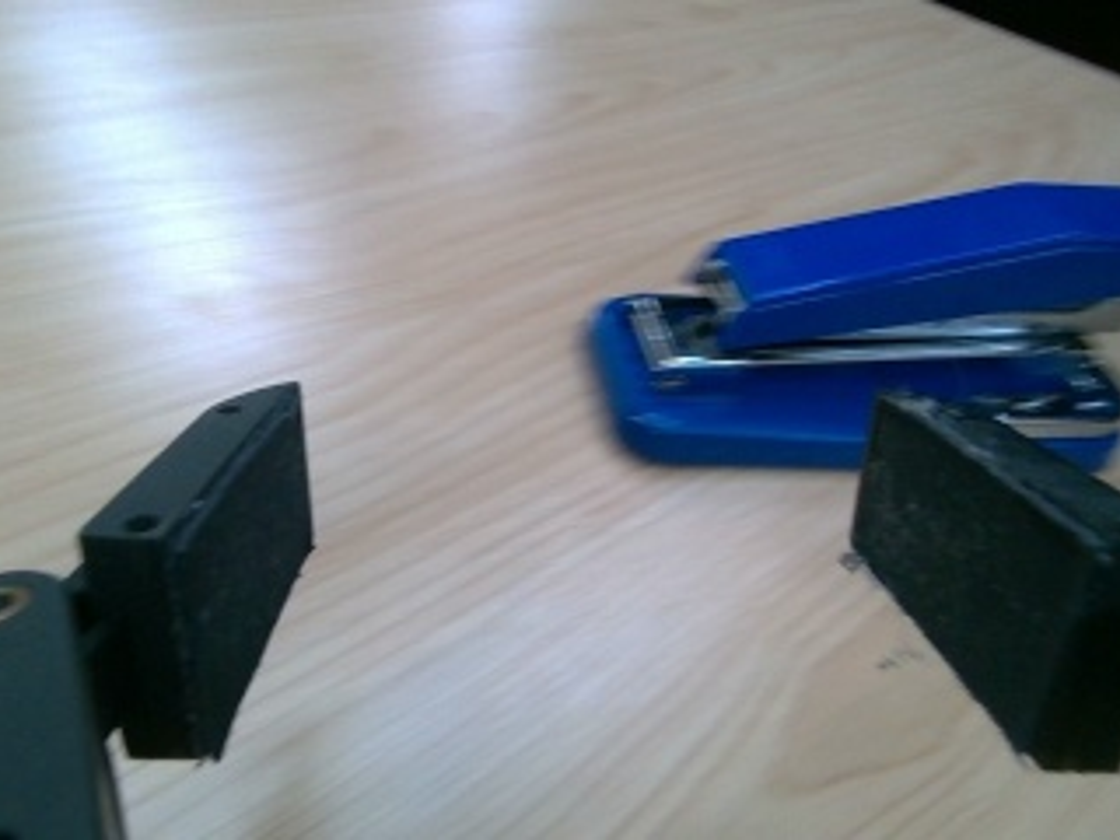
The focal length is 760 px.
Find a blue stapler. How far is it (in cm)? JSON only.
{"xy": [936, 299], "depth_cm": 16.3}
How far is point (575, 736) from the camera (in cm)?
12.6
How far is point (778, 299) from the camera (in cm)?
16.0
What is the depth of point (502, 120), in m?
0.281
